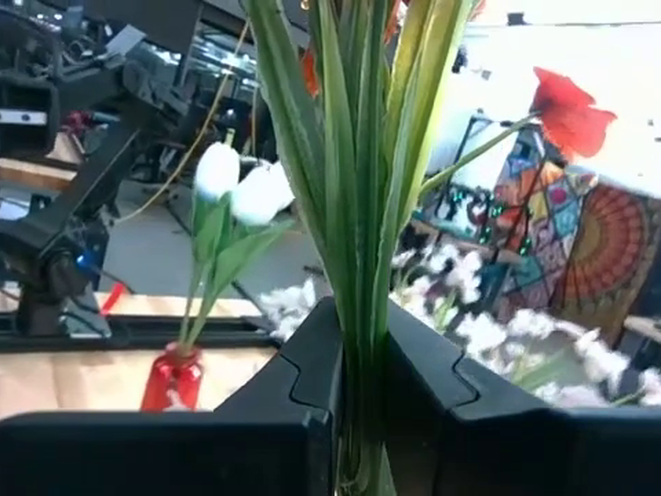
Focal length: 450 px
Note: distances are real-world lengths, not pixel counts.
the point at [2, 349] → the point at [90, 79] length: 0.35 m
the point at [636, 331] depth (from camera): 2.69 m
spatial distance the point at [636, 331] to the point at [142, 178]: 4.48 m
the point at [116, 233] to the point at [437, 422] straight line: 3.93 m
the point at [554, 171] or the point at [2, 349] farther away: The point at [554, 171]
